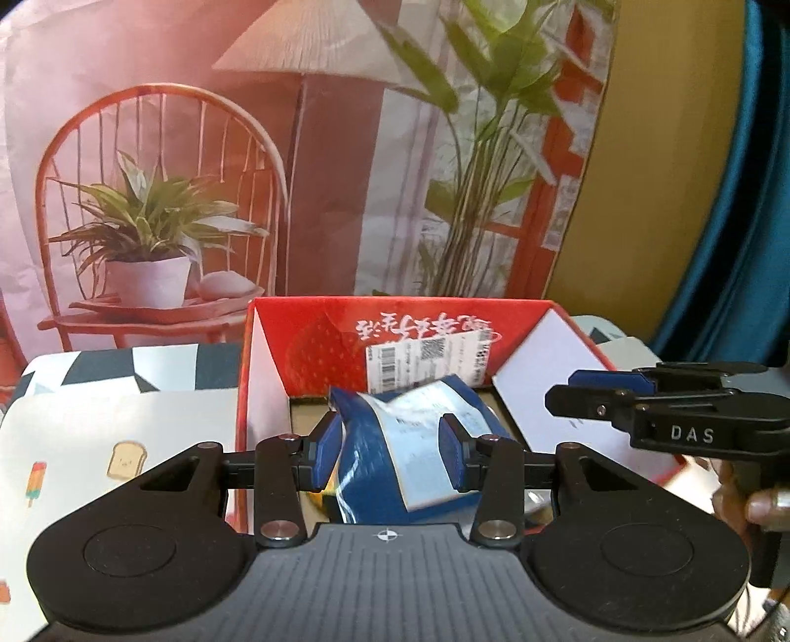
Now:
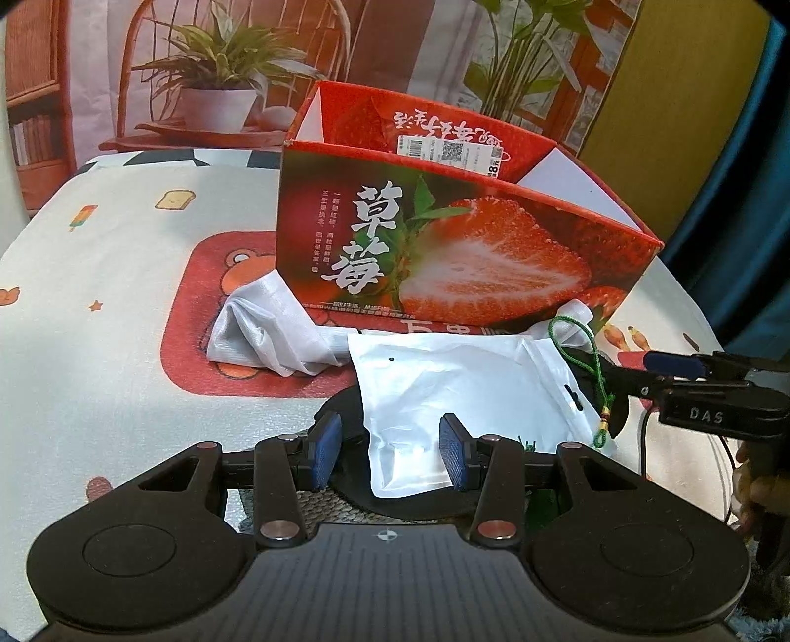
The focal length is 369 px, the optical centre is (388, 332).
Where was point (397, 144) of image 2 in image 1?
[365, 357]
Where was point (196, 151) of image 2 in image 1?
[137, 354]
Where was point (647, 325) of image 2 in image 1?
hidden
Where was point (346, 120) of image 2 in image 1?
[299, 342]
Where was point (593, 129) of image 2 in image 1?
[571, 222]
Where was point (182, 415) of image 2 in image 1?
out of view
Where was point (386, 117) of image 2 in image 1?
[348, 330]
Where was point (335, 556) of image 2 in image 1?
on the gripper
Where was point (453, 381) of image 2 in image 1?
out of view
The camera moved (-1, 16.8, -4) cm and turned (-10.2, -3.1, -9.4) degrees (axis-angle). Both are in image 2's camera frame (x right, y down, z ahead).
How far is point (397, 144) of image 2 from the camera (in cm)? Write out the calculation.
In image 1: (365, 357)
Lens distortion: too large to triangulate
Depth ~ 36.8 cm
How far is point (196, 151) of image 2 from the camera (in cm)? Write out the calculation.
In image 1: (137, 354)
Lens distortion: too large to triangulate
Depth ~ 42.1 cm
